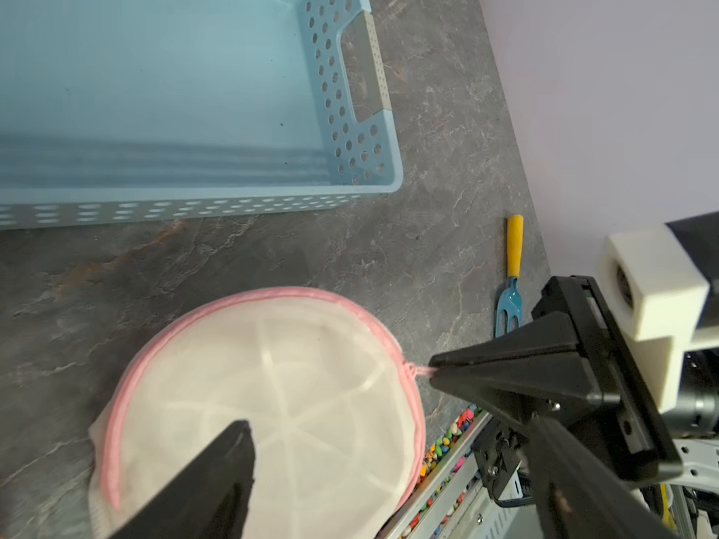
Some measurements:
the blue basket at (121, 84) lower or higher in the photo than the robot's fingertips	higher
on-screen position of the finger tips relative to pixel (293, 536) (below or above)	above
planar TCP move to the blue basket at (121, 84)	0.17 m left, 0.08 m up
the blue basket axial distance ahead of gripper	0.18 m
